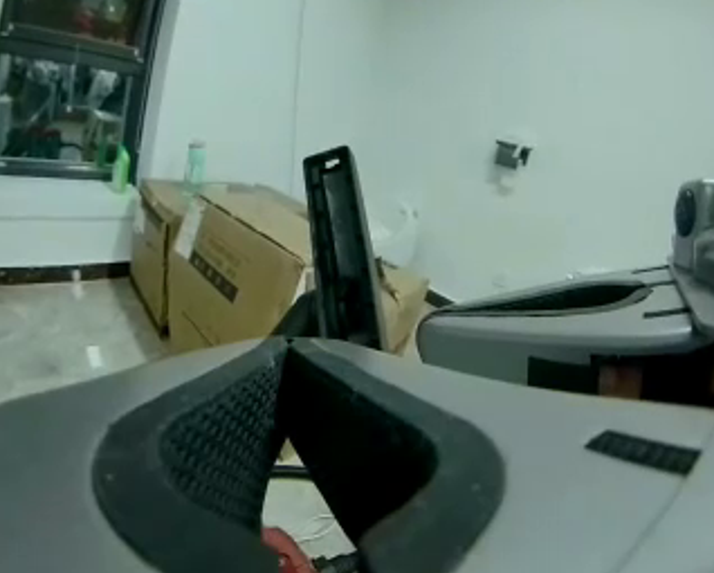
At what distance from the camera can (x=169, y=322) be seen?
1.149 metres

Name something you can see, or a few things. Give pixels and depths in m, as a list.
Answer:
- wand (337, 241): 0.266 m

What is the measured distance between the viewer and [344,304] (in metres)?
0.261

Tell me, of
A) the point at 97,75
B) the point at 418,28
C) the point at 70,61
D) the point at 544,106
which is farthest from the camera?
the point at 418,28

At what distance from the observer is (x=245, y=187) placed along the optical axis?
163.2cm

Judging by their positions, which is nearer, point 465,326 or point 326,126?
point 465,326

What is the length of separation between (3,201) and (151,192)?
0.654 m

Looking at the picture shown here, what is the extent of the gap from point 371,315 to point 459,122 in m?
2.059

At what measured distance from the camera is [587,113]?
1.568m

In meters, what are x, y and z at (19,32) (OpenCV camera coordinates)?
(-1.413, -0.964, 0.702)

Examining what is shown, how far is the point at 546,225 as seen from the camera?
1850 mm

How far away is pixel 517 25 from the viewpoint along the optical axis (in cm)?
158.0

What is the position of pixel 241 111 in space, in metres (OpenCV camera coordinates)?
(-0.583, -0.884, 1.505)

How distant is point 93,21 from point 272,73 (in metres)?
0.982

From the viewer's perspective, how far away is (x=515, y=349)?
0.113 metres

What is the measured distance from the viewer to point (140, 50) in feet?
3.810

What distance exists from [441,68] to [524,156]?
76.6cm

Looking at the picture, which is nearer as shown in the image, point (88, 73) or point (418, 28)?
point (88, 73)
